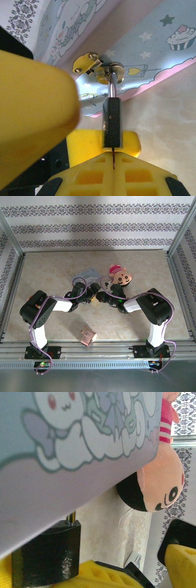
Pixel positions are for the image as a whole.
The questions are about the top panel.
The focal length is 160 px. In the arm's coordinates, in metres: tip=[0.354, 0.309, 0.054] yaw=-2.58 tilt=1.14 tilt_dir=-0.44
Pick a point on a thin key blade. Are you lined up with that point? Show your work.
Thin key blade: at (113, 156)
Spot straight below the gripper: (155, 162)
Gap right in the image ≈ 0.009 m (as if seen from straight overhead; perspective puts the point's pixel left of the landing spot)
Gap up in the image ≈ 0.001 m
Image right, in the arm's axes = (cos(yaw), sin(yaw)) = (cos(-2.58), sin(-2.58)) = (-0.846, -0.533)
Image up, in the arm's axes = (-sin(yaw), cos(yaw)) = (0.533, -0.846)
Move = gap right × image right + gap up × image up = 0.009 × (-0.846, -0.533) + 0.001 × (0.533, -0.846) = (-0.007, -0.006) m
Goal = tip + move = (0.354, 0.309) + (-0.007, -0.006) = (0.347, 0.303) m
Length of the move = √((-0.007)² + (-0.006)²) = 0.009 m
Lined up (within 0.02 m)? 0.009 < 0.02, so yes
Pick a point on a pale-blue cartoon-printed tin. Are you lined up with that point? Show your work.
Pale-blue cartoon-printed tin: at (152, 44)
Spot straight below the gripper: (155, 162)
Gap right in the image ≈ 0.036 m
Gap up in the image ≈ 0.061 m
Image right, in the arm's axes = (cos(yaw), sin(yaw)) = (cos(-2.58), sin(-2.58)) = (-0.846, -0.533)
Image up, in the arm's axes = (-sin(yaw), cos(yaw)) = (0.533, -0.846)
Move = gap right × image right + gap up × image up = 0.036 × (-0.846, -0.533) + 0.061 × (0.533, -0.846) = (0.002, -0.071) m
Goal = tip + move = (0.354, 0.309) + (0.002, -0.071) = (0.356, 0.238) m
Length of the move = √(0.002² + (-0.071)²) = 0.071 m
Lined up (within 0.02 m)? 0.071 ≥ 0.02, so no
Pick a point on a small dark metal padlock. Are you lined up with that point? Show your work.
Small dark metal padlock: at (113, 124)
Spot straight below the gripper: (155, 162)
Gap right in the image ≈ 0.008 m (as if seen from straight overhead; perspective puts the point's pixel left of the landing spot)
Gap up in the image ≈ 0.019 m
Image right, in the arm's axes = (cos(yaw), sin(yaw)) = (cos(-2.58), sin(-2.58)) = (-0.846, -0.533)
Image up, in the arm's axes = (-sin(yaw), cos(yaw)) = (0.533, -0.846)
Move = gap right × image right + gap up × image up = 0.008 × (-0.846, -0.533) + 0.019 × (0.533, -0.846) = (0.003, -0.020) m
Goal = tip + move = (0.354, 0.309) + (0.003, -0.020) = (0.357, 0.289) m
Length of the move = √(0.003² + (-0.020)²) = 0.02022 m
Lined up (within 0.02 m)? 0.02022 ≥ 0.02, so no
